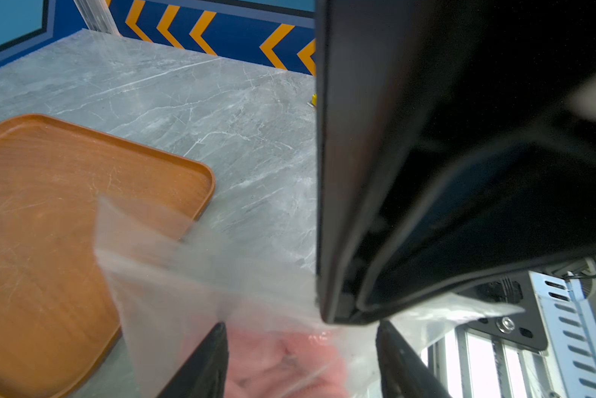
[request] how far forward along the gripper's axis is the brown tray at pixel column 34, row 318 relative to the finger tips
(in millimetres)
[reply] 75 millimetres forward.
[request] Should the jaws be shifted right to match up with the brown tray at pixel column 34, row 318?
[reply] No.
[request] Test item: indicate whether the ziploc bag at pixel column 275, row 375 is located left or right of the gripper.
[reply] I'd say left.
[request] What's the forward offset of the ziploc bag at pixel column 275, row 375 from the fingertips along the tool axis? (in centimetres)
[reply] Roughly 4.5 centimetres.
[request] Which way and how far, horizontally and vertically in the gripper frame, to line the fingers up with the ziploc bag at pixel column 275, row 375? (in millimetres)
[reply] Shift 21 millimetres left and 110 millimetres down.
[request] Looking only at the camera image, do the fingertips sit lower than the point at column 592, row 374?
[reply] No.
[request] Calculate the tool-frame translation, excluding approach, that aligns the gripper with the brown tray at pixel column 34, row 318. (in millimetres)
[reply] It's 217 millimetres left and 92 millimetres down.
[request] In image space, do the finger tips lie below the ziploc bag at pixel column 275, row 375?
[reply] No.
